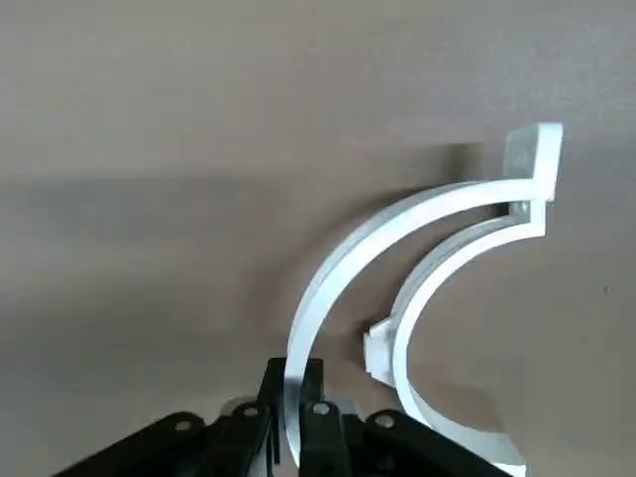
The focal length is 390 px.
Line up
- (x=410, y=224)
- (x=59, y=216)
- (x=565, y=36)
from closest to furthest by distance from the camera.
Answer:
(x=410, y=224)
(x=565, y=36)
(x=59, y=216)

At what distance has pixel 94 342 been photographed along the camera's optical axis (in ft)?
0.642

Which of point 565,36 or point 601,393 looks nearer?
point 565,36

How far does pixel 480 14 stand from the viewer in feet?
0.512

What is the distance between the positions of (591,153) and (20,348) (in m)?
0.291

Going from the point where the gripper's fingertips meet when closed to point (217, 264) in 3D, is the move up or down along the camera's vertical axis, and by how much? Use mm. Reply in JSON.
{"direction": "up", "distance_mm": 43}

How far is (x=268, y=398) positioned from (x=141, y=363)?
11.0 centimetres

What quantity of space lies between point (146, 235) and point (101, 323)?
54 mm

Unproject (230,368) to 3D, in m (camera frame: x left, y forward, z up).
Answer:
(0.045, 0.195, -0.065)

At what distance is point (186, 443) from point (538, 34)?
0.194 meters

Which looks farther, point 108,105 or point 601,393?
point 601,393

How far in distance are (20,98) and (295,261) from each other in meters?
0.144

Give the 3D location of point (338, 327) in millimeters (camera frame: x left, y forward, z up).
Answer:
(-9, 183, -41)

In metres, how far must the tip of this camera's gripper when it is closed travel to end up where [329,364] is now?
0.035

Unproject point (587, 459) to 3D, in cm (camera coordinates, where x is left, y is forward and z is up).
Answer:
(-13.9, 19.9, -11.4)

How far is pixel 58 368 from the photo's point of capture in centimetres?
20.0

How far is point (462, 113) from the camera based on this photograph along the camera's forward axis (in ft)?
0.540

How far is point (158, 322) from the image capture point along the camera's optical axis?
0.192 meters

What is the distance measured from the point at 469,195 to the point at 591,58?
0.088 metres

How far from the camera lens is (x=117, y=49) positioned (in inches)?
6.48

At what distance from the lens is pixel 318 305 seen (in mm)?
132

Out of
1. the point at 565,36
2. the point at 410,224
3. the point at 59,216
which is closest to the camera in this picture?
the point at 410,224

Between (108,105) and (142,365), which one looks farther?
(142,365)

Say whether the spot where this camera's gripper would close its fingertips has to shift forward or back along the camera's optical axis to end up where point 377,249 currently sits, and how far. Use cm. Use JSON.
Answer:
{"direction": "back", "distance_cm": 2.4}

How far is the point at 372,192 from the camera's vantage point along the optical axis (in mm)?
174

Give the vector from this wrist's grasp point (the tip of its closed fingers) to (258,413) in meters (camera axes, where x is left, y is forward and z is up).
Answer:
(0.008, -0.048, 0.006)

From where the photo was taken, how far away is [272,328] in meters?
0.189
